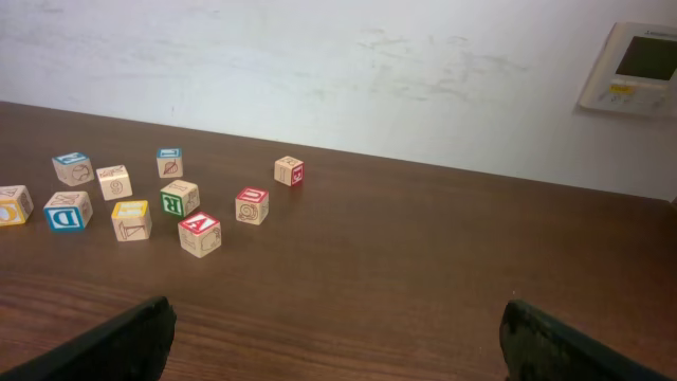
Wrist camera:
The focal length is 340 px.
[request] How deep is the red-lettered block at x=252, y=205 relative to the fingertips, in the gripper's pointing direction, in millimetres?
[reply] 279
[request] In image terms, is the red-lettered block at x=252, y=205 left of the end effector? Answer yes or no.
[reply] yes
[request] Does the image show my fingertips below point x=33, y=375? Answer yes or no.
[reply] no
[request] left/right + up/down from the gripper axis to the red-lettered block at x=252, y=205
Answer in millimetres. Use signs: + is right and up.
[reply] -98, -110
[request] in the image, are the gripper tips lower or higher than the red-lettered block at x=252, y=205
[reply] lower
